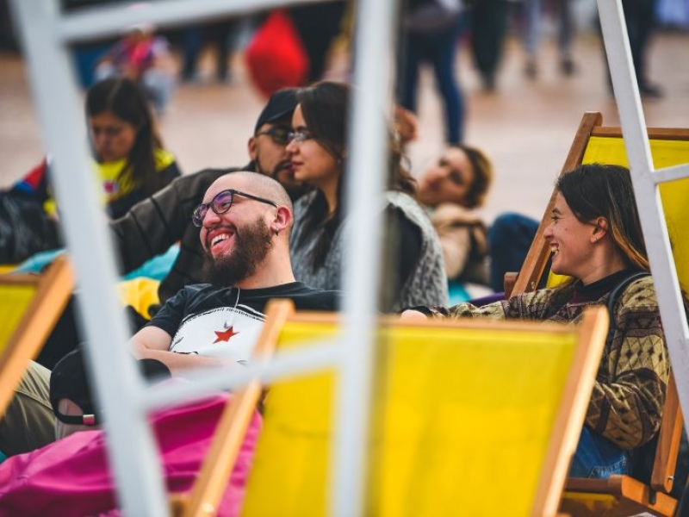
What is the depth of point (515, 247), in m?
9.31
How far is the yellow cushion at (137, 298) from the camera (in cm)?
809.4
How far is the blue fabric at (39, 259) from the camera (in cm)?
936.7
